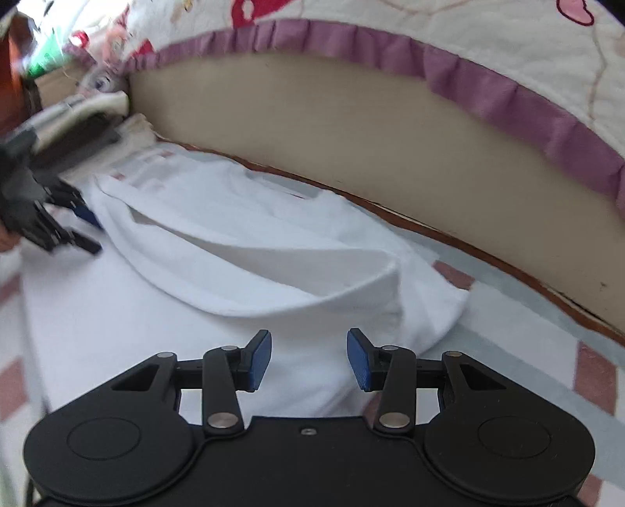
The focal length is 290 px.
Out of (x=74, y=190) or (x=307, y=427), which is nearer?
(x=307, y=427)

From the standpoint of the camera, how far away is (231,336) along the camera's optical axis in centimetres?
19.2

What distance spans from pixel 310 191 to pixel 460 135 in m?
0.210

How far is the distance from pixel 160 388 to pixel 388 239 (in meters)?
0.260

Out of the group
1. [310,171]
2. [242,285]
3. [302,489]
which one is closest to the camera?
[302,489]

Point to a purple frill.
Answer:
(469, 74)

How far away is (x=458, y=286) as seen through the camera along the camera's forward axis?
0.837ft

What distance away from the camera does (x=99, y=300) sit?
250 mm

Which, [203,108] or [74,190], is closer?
[74,190]

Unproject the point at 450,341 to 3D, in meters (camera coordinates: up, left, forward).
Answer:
(-0.052, -0.108, 0.203)

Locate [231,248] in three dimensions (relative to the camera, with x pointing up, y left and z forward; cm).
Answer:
(1.9, 6.0, 22.3)

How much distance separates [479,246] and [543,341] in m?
0.124

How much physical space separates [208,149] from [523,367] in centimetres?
65.0

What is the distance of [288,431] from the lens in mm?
55

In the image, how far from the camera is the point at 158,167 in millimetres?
504

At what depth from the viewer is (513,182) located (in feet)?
0.715

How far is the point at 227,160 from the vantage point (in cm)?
49.9

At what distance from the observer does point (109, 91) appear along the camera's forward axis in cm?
67.2
